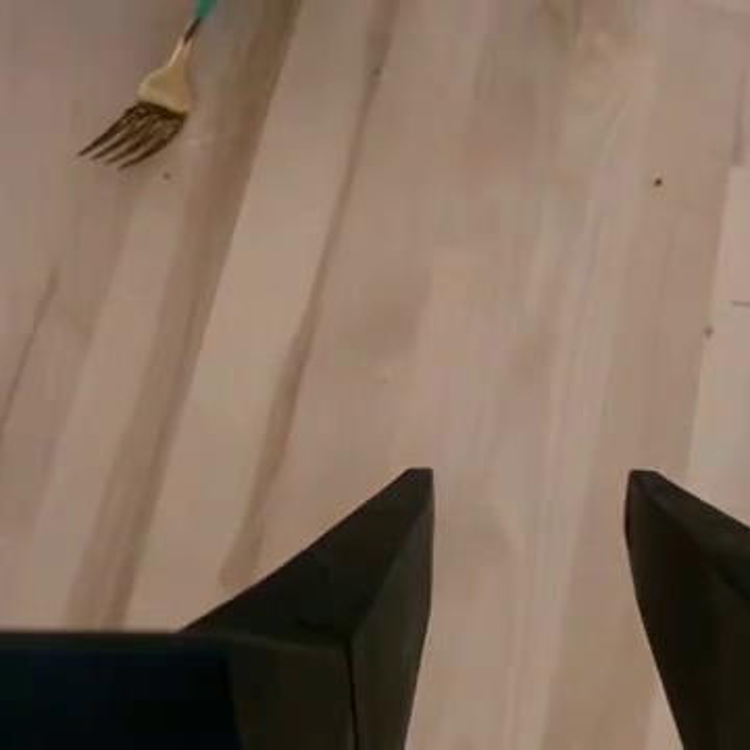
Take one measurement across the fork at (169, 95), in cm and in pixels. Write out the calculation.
Real size ≈ 2.7 cm
Edges: (146, 77), (191, 112)
Size in pixels = √((191 - 146)² + (112 - 77)²) = 57 px
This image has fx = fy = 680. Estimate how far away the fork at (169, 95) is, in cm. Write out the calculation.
Depth = focal length × real size / size in pixels = 680 × 2.7 / 57 = 32.2 cm
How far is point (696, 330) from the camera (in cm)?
33.8
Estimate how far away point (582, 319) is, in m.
0.33
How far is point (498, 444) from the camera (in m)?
0.32
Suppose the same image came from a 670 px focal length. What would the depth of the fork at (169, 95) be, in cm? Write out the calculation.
Depth = focal length × real size / size in pixels = 670 × 2.7 / 57 = 31.7 cm
